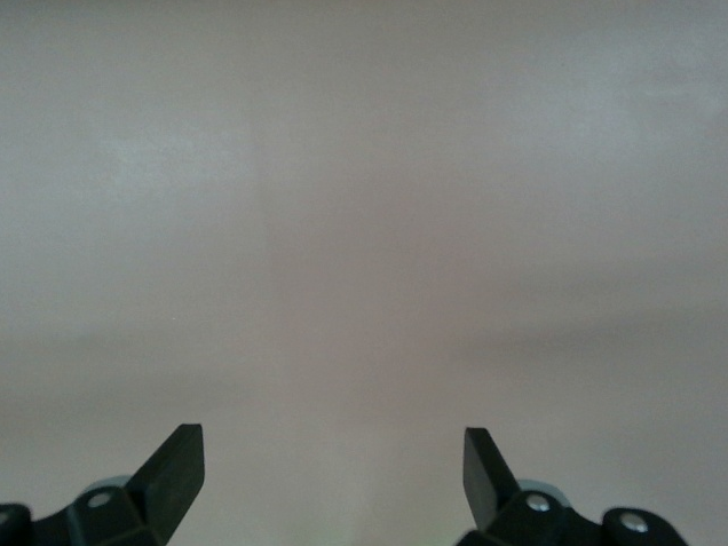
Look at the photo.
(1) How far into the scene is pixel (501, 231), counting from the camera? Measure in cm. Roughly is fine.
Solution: 56 cm, roughly.
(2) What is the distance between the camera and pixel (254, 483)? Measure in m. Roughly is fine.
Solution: The depth is 0.63 m.
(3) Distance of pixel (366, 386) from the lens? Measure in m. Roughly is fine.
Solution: About 0.60 m from the camera.
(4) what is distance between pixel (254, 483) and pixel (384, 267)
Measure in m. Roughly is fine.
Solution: Close to 0.36 m.
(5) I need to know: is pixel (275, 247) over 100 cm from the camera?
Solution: nope
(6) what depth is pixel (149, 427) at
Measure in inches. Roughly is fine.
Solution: Depth: 24 in.
